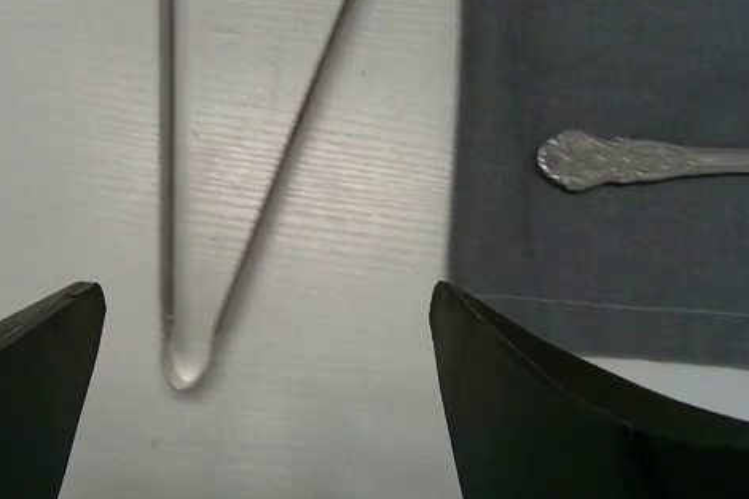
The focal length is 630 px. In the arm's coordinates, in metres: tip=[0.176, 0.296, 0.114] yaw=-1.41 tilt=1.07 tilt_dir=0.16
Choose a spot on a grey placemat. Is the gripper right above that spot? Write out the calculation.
Grey placemat: pixel (601, 40)
Going straight down, the gripper lands at: (275, 321)
Offset right in the image ≈ 0.138 m
Offset up in the image ≈ 0.120 m
Image right, in the arm's axes = (cos(yaw), sin(yaw)) = (cos(-1.41), sin(-1.41)) = (0.160, -0.987)
Image up, in the arm's axes = (-sin(yaw), cos(yaw)) = (0.987, 0.160)
Move = offset right × image right + offset up × image up = 0.138 × (0.160, -0.987) + 0.120 × (0.987, 0.160) = (0.141, -0.117) m
New position = tip + move = (0.176, 0.296) + (0.141, -0.117) = (0.317, 0.179) m
Length of the move = √(0.141² + (-0.117)²) = 0.183 m
Lined up (within 0.02 m)? 0.183 ≥ 0.02, so no
